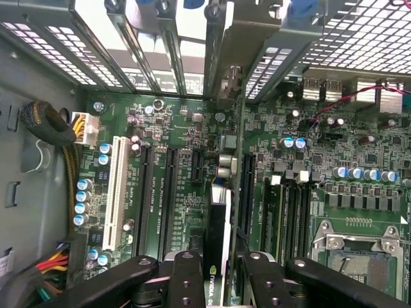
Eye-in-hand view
- Is the green motherboard at (186, 119) more remote from the camera than the graphics card at (217, 217)? (Y/N)
- Y
- The surface at (82, 169) — depth? I need it in cm.
- Somewhere near 20 centimetres.
- How far away does the surface at (98, 41) sit from the point where this was shot? I need it in cm.
- Estimated at 13 centimetres.
